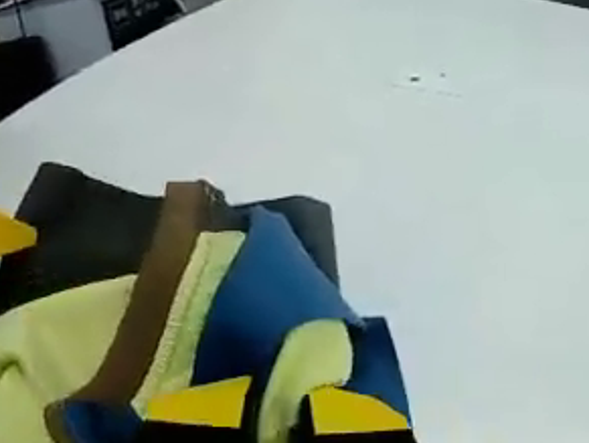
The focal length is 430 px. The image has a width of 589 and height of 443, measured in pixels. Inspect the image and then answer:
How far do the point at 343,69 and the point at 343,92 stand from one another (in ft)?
0.21

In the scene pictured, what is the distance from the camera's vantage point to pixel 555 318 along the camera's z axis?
0.19 m

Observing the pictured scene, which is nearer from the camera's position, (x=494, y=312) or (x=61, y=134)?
(x=494, y=312)

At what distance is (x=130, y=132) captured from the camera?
1.266 feet

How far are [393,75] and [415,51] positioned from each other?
0.09 m

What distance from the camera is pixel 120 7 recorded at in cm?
179.5

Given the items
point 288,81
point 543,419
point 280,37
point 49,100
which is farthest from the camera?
point 280,37

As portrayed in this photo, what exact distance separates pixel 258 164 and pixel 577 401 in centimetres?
26.6

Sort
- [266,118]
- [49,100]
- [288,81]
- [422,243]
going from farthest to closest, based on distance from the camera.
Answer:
1. [49,100]
2. [288,81]
3. [266,118]
4. [422,243]

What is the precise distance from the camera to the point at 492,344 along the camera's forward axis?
19.0 cm

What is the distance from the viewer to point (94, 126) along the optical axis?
40.6 centimetres

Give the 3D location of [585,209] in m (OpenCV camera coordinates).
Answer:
(0.206, -0.004, 0.251)

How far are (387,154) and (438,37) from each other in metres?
0.32

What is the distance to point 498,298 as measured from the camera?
8.27 inches

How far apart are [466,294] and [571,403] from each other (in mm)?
84

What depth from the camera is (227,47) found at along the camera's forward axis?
1.816ft

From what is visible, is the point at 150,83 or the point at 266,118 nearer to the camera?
the point at 266,118

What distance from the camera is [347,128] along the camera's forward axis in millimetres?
351

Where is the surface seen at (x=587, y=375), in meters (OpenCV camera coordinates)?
(0.146, 0.079, 0.166)

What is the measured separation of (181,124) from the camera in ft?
1.27

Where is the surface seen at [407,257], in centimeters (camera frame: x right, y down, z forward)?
(6.5, 2.1, 23.9)

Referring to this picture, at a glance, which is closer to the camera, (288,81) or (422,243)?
(422,243)

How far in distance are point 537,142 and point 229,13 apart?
61.2cm
